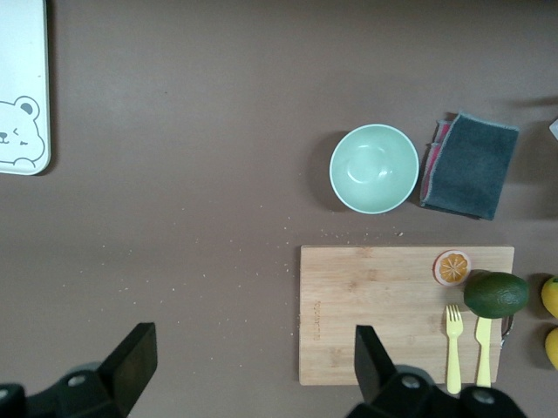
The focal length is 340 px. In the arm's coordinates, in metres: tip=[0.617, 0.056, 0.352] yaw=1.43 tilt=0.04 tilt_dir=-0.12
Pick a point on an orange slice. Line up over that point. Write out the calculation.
Orange slice: pixel (452, 266)
Spot straight below the gripper: (271, 212)
Gap right in the picture ~ 0.275 m
Gap up in the picture ~ -0.085 m
Picture right, in the arm's axes = (cos(yaw), sin(yaw)) = (cos(1.43), sin(1.43)) = (0.140, 0.990)
Picture up, in the arm's axes = (-sin(yaw), cos(yaw)) = (-0.990, 0.140)
Move = gap right * picture right + gap up * picture up = 0.275 * (0.140, 0.990) + (-0.085) * (-0.990, 0.140) = (0.123, 0.260) m
Target = tip + move = (0.617, 0.056) + (0.123, 0.260) = (0.740, 0.316) m
Distance to move = sqrt(0.123**2 + 0.260**2) = 0.288 m
Already lined up (within 0.02 m)? 0.288 >= 0.02, so no
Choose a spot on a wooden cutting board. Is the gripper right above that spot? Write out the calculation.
Wooden cutting board: pixel (384, 287)
Spot straight below the gripper: (271, 212)
Gap right in the picture ~ 0.173 m
Gap up in the picture ~ -0.119 m
Picture right, in the arm's axes = (cos(yaw), sin(yaw)) = (cos(1.43), sin(1.43)) = (0.140, 0.990)
Picture up, in the arm's axes = (-sin(yaw), cos(yaw)) = (-0.990, 0.140)
Move = gap right * picture right + gap up * picture up = 0.173 * (0.140, 0.990) + (-0.119) * (-0.990, 0.140) = (0.142, 0.155) m
Target = tip + move = (0.617, 0.056) + (0.142, 0.155) = (0.759, 0.211) m
Distance to move = sqrt(0.142**2 + 0.155**2) = 0.210 m
Lined up (within 0.02 m)? 0.210 >= 0.02, so no
